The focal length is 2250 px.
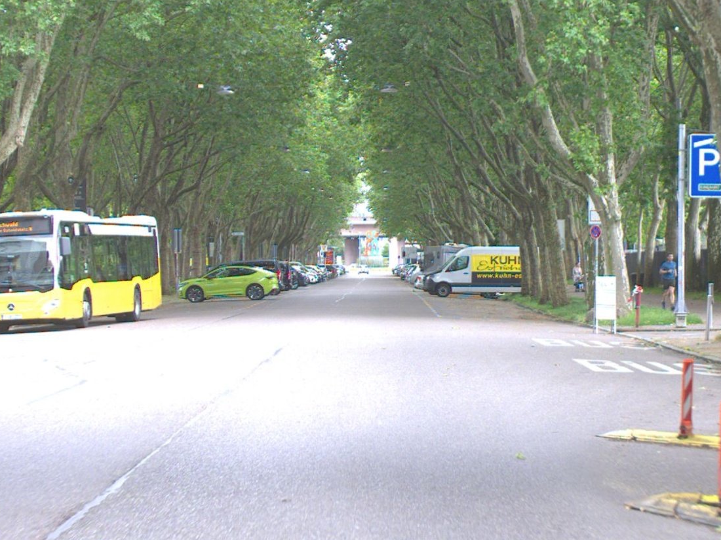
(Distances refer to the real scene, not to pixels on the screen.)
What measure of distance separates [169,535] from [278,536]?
609 mm

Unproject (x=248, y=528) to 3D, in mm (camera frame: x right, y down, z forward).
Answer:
(-645, 1487, 12998)

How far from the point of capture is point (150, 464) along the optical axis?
55.0 ft

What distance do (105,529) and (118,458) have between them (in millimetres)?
4570

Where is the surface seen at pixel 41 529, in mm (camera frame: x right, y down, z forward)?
(-1834, 1488, 12924)

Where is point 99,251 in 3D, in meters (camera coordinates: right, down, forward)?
(-6.76, -0.49, 58.24)

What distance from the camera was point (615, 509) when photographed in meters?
14.1

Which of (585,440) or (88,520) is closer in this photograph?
(88,520)

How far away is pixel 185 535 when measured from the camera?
1258 centimetres

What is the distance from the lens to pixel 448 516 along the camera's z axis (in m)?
13.6

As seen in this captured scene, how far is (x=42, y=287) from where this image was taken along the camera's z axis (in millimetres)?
56459

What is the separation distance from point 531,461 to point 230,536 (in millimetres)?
5394

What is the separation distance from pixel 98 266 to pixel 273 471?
42153mm

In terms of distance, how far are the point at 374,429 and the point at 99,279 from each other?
38.2 meters

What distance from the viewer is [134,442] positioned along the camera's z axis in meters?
18.9

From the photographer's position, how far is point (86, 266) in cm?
5782

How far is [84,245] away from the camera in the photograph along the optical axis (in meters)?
56.7

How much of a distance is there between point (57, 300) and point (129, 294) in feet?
16.3

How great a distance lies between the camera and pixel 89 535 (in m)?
12.6

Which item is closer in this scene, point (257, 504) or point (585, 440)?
point (257, 504)
